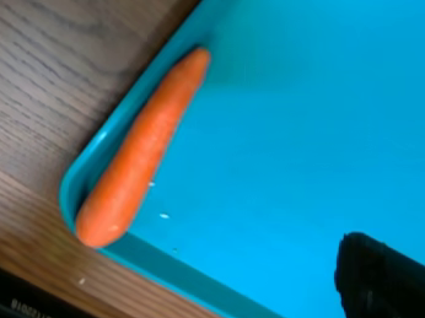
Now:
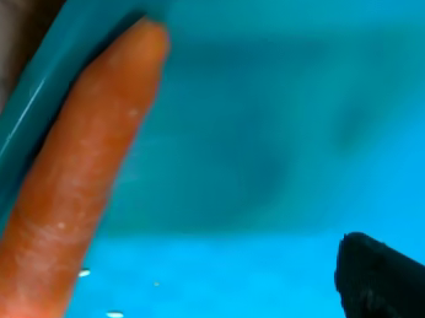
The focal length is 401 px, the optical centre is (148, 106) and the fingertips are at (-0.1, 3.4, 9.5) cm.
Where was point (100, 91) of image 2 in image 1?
[179, 76]
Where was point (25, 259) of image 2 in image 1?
[135, 156]
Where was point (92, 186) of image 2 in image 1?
[172, 120]
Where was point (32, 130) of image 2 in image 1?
[143, 94]
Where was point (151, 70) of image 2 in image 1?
[201, 68]
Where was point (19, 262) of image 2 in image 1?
[131, 157]
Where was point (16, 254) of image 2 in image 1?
[131, 154]
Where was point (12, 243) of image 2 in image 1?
[129, 148]
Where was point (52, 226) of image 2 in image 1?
[150, 139]
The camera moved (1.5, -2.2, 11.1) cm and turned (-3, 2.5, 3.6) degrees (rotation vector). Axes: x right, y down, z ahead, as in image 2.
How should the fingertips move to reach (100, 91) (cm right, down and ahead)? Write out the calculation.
Same point in image 1: (179, 76)
Lens distortion: small
Without the rotation = (179, 76) rotated by (3, -2.5, -3.6) degrees = (159, 54)
Parallax in x = 159 - 100 = 59 px
Pixels from centre = 159 - 148 = 11 px
Depth = (focal length × move right - pixels from centre × move ahead) / parallax = (401 × 1.5 - 11 × 11.1) / 59 = (601.5 - 122.1) / 59 = 479.4 / 59 = 8.1 cm
Right of the camera = (x - centre x) × depth / focal length = (100 - 148) × 8.1 / 401 = -1.0 cm
Down from the camera = (y - centre y) × depth / focal length = (91 - 106) × 8.1 / 401 = -0.3 cm
Offset = (right, down, depth) - fingertips = (-1.0, -0.3, 8.1) - (-0.1, 3.4, 9.5) = (-0.9, -3.7, -1.4) cm
If I closed now, would that point be between the fingertips? no
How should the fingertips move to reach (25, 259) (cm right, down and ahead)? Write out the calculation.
Same point in image 1: (135, 156)
Lens distortion: small
Without the rotation = (135, 156) rotated by (3, -2.5, -3.6) degrees = (120, 136)
Parallax in y = 136 - 259 = -123 px
Pixels from centre = 136 - 106 = 30 px
Depth = (focal length × move down - pixels from centre × move ahead) / parallax = (401 × (-2.2) - 30 × 11.1) / (-123) = (-882.2 - 333) / (-123) = -1215.2 / (-123) = 9.9 cm
Right of the camera = (x - centre x) × depth / focal length = (25 - 148) × 9.9 / 401 = -3.0 cm
Down from the camera = (y - centre y) × depth / focal length = (259 - 106) × 9.9 / 401 = 3.8 cm
Offset = (right, down, depth) - fingertips = (-3.0, 3.8, 9.9) - (-0.1, 3.4, 9.5) = (-2.9, 0.4, 0.4) cm
If I closed now, would that point be between the fingertips? maybe
